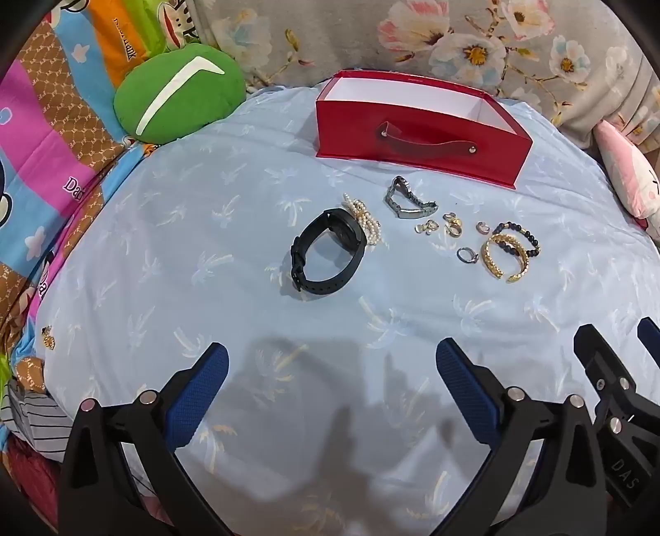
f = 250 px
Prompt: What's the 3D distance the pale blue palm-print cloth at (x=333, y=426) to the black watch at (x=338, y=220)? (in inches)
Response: ~6.9 inches.

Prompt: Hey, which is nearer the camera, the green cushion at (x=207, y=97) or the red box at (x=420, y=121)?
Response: The red box.

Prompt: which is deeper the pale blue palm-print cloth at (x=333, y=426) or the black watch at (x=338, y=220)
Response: The black watch.

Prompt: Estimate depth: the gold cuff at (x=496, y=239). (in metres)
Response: ~0.249 metres.

